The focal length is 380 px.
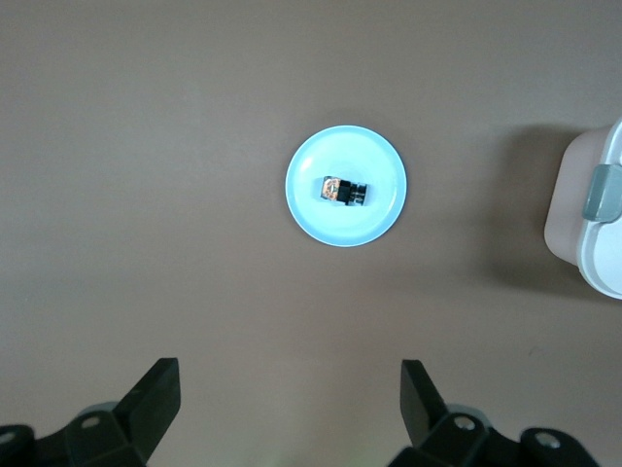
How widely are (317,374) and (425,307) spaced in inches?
8.56

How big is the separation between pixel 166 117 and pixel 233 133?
11.2 centimetres

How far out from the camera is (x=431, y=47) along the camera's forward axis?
21.88 inches

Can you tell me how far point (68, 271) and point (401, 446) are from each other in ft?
2.179

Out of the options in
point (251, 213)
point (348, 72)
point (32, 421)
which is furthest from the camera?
point (32, 421)

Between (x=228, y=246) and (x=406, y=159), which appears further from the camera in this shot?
(x=228, y=246)

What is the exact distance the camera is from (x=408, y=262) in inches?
24.05

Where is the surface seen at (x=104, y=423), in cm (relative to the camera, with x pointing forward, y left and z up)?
(10.3, 5.8, -5.1)

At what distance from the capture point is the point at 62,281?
0.661m

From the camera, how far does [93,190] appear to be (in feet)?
2.065

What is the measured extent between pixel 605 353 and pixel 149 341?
2.536ft

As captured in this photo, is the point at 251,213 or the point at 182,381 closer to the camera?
the point at 251,213

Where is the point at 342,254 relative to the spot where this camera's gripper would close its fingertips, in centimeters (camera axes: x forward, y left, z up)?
(45.2, -5.7, 3.5)

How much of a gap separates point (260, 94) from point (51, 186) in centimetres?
39.0

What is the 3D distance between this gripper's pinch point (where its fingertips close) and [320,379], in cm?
52.5

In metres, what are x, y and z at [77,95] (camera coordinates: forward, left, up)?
(0.606, 0.385, 0.230)

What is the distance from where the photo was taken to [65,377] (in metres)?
0.691

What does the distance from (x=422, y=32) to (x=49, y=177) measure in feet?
2.119

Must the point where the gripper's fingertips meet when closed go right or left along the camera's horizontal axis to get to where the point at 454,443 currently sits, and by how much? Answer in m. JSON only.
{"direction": "right", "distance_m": 0.046}

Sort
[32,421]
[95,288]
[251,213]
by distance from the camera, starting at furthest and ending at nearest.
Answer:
[32,421]
[95,288]
[251,213]

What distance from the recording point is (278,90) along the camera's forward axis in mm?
583

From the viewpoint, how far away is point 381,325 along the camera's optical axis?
631 millimetres

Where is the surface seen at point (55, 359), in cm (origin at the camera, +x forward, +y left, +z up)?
(68.6, 47.5, -22.4)

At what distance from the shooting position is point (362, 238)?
596 millimetres

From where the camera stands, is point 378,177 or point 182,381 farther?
point 182,381

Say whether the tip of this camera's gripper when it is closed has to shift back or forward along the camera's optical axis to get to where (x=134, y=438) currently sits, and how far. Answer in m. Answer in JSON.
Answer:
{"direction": "back", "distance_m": 0.050}

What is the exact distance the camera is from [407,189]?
593 mm
